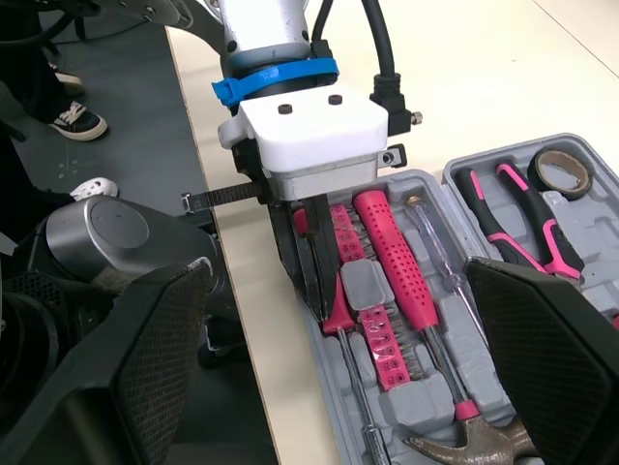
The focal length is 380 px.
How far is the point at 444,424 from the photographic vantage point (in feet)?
0.67

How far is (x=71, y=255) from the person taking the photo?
318 millimetres

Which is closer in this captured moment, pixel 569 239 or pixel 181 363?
pixel 181 363

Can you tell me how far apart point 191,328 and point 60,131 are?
137.9 centimetres

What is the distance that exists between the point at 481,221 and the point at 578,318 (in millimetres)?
210

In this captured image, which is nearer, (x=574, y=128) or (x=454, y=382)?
(x=454, y=382)

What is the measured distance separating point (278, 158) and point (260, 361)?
149mm

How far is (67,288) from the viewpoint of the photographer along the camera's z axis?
10.64 inches

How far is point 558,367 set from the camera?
0.215 ft

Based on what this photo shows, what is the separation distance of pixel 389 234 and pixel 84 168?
1189 millimetres

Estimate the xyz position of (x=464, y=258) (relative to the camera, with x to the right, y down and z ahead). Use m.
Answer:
(0.100, 0.015, 0.242)

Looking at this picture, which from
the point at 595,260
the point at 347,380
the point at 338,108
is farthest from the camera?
the point at 595,260

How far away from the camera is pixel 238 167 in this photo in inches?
8.05

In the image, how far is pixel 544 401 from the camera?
0.07 metres

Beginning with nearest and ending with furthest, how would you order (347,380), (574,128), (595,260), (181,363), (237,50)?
(181,363)
(237,50)
(347,380)
(595,260)
(574,128)

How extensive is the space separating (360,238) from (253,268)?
0.254 ft

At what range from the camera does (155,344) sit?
68 mm

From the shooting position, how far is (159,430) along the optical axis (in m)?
0.07

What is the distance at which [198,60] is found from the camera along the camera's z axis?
1.238 ft

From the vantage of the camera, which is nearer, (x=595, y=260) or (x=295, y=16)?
(x=295, y=16)

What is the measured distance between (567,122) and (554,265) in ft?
0.51

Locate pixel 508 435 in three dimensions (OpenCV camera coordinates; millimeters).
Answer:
(104, 106, 196)

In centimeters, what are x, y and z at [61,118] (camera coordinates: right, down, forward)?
(-77.1, -35.8, 116.1)
